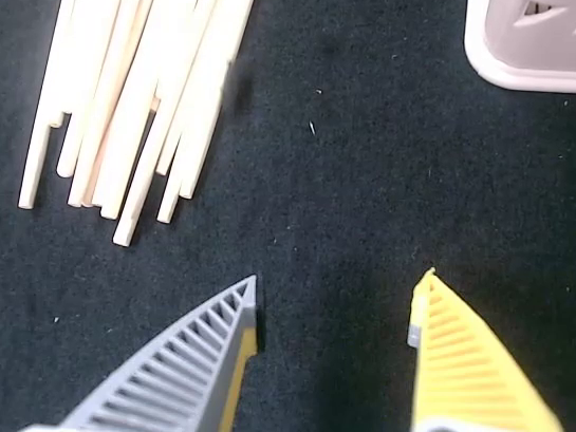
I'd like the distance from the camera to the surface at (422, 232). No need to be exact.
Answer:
16 centimeters
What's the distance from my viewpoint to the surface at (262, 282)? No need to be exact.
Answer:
16 centimeters
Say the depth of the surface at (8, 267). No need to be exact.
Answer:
18 centimeters
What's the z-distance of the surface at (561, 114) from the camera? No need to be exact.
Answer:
16 centimeters
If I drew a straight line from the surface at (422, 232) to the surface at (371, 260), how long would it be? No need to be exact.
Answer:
2 centimeters
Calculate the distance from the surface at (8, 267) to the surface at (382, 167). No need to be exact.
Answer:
14 centimeters
